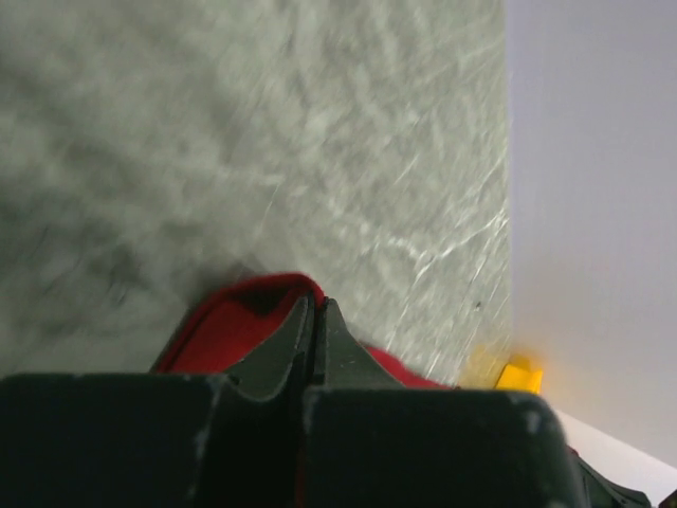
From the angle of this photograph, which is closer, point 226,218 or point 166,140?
point 166,140

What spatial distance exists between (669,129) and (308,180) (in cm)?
27.5

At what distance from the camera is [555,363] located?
729 millimetres

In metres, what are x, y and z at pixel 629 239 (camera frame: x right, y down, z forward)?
(0.281, -0.016, 0.393)

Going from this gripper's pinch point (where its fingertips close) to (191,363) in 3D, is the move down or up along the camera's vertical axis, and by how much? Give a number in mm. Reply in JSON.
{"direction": "down", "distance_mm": 24}

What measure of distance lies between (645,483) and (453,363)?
2.248ft

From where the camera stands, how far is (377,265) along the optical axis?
0.251 meters

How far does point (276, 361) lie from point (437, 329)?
1.042 feet

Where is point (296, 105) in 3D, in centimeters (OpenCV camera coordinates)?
(-1.5, -5.8, 15.9)

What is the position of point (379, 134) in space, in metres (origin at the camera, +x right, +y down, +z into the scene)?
(0.021, -0.061, 0.208)

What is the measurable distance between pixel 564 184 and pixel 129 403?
424mm

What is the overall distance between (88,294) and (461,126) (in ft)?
0.813

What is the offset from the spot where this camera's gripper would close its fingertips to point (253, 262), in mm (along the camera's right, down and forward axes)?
(-28, -15, 19)

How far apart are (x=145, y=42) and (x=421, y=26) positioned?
14.7 centimetres

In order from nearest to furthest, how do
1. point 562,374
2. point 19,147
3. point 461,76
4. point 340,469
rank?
point 340,469
point 19,147
point 461,76
point 562,374

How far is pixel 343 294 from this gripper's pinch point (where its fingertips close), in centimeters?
8.3

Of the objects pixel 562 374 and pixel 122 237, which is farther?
pixel 562 374

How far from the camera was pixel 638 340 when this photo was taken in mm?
523

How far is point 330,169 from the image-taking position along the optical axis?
18.7cm

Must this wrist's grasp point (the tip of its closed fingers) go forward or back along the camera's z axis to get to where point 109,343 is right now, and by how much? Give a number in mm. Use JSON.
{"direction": "back", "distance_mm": 20}

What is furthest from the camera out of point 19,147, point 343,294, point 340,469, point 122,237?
point 343,294

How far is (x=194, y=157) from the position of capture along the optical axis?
0.432 ft

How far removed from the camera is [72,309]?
11.7cm

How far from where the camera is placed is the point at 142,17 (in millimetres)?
107

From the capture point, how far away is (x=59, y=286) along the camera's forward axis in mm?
112

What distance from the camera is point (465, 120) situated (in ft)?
0.931
